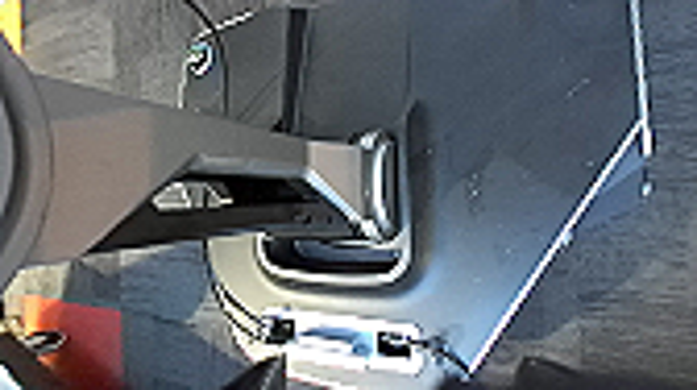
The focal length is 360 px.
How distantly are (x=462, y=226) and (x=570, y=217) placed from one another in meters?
0.104

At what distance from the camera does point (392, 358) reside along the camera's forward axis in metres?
0.420

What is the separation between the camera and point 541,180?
375mm

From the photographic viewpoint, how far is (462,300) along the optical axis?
1.301 feet

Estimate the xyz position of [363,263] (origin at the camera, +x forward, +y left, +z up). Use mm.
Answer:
(487, -33, -87)

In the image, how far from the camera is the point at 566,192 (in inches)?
14.31

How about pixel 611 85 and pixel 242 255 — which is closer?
pixel 611 85

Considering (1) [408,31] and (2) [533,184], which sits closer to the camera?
(2) [533,184]

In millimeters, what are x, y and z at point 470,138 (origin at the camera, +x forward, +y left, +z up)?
(412, -150, 67)

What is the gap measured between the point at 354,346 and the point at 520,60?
38.3 cm

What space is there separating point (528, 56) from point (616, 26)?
79mm

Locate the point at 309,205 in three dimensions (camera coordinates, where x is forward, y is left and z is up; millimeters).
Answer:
(316, 26, -6)

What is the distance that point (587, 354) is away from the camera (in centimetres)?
58.0

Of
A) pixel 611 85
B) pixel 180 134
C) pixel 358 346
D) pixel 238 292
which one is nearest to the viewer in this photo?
pixel 180 134

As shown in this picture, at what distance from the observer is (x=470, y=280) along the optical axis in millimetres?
395

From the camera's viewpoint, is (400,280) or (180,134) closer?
(180,134)

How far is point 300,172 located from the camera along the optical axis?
11.71 inches

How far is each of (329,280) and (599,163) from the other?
0.313 m

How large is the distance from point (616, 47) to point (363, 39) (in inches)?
12.23

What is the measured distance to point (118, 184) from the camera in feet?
0.543

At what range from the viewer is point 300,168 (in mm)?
294

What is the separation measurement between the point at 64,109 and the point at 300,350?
37.8 centimetres

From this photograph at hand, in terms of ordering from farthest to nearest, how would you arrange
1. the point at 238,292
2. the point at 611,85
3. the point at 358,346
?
the point at 238,292, the point at 358,346, the point at 611,85
